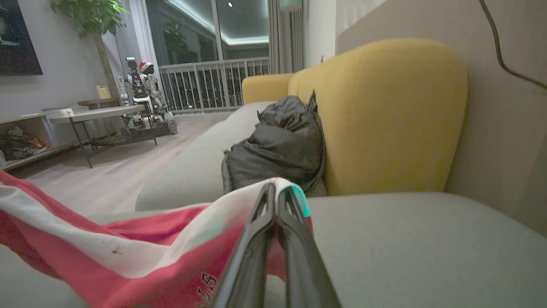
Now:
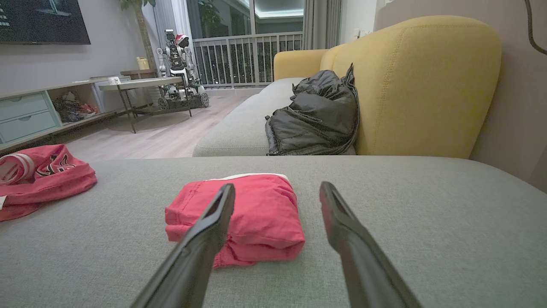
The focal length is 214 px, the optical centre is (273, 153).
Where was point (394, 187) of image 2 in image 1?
[367, 254]
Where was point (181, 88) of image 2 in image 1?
[146, 116]
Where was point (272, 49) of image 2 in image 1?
[240, 74]
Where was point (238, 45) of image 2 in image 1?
[206, 71]
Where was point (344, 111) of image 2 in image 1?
[307, 144]
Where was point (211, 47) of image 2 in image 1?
[178, 73]
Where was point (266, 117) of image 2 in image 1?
[224, 151]
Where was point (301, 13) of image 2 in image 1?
[267, 40]
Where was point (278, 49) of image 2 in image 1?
[247, 74]
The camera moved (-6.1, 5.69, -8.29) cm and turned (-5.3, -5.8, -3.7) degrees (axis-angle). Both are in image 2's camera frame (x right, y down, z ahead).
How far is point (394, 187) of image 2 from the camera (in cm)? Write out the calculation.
Same point in image 1: (367, 254)
Lens distortion: small
Corrected for the turn = (367, 254) rotated by (5.3, 5.8, 3.7) degrees = (383, 241)
Disparity in y = 241 − 187 = 54 px
Pixels from centre = 241 − 153 = 88 px
Depth = (focal length × move down − pixels from centre × move ahead) / disparity = (214 × 5.69 − 88 × (-8.29)) / 54 = (1217.66 − (-729.52)) / 54 = 1947.18 / 54 = 36.1 cm
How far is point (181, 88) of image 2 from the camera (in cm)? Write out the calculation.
Same point in image 1: (146, 116)
Lens distortion: small
Corrected for the turn = (146, 116) rotated by (5.3, 5.8, 3.7) degrees = (175, 90)
Disparity in x = 175 − 181 = -6 px, too small to triangulate
Depth by eye ≈ 289.0 cm
